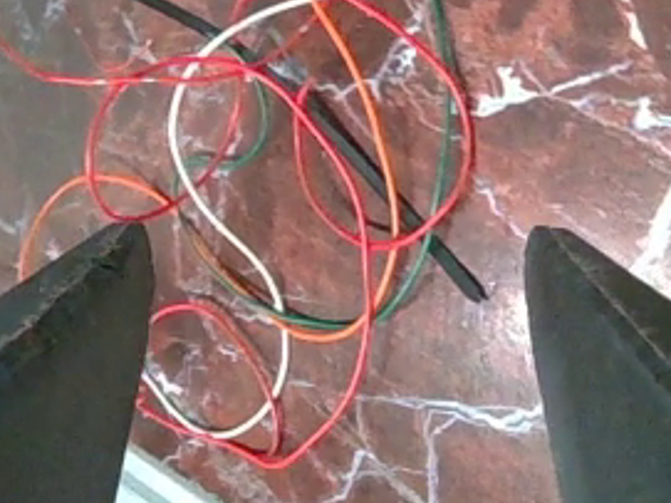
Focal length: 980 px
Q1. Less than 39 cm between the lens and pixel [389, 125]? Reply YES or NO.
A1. YES

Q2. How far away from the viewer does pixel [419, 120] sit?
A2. 27.6 cm

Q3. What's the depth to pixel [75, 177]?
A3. 42.4 cm

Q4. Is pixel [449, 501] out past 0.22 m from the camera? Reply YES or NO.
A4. YES

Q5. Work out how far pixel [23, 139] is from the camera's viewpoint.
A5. 45.4 cm

